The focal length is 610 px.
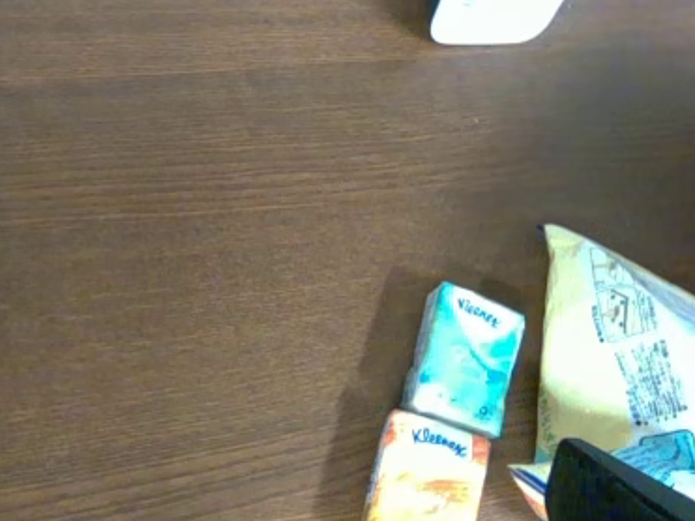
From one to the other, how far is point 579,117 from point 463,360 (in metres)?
0.23

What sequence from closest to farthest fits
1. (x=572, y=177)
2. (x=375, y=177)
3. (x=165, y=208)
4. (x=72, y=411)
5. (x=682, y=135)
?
(x=72, y=411)
(x=165, y=208)
(x=375, y=177)
(x=572, y=177)
(x=682, y=135)

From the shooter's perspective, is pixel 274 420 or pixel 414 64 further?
pixel 414 64

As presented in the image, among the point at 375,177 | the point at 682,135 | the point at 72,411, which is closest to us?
the point at 72,411

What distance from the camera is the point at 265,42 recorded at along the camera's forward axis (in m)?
0.42

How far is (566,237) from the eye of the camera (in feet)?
1.31

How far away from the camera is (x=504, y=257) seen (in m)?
0.41

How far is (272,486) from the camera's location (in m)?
0.32

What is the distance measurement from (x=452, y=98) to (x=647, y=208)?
0.15 metres

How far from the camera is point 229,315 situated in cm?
35.0

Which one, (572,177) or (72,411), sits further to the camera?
(572,177)

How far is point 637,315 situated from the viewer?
1.192 feet

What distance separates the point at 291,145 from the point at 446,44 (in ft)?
0.49

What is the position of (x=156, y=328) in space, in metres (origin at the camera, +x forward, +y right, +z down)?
(0.337, -0.110, 0.039)

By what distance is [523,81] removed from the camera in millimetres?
468

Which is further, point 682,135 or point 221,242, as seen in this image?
point 682,135

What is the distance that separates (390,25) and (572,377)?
273mm

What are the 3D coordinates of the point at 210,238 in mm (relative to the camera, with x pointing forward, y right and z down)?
(364, -84, -13)

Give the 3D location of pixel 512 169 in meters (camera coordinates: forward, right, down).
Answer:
(0.437, 0.110, -0.062)

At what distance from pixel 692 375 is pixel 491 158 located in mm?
177

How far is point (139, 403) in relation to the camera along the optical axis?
320 millimetres

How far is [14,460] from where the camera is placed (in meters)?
0.29

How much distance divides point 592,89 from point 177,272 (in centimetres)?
33.7
